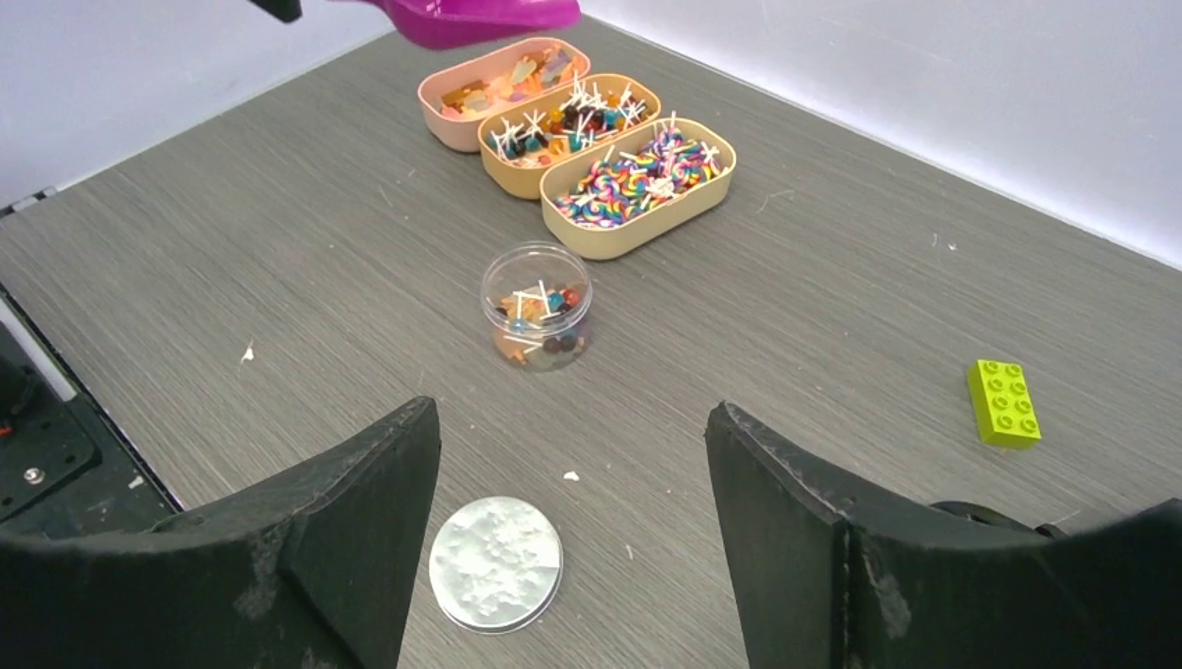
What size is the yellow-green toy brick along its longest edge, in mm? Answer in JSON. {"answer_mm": 68}
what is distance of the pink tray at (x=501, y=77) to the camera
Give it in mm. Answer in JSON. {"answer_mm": 691}
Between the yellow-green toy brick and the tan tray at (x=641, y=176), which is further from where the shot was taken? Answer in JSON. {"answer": "tan tray"}
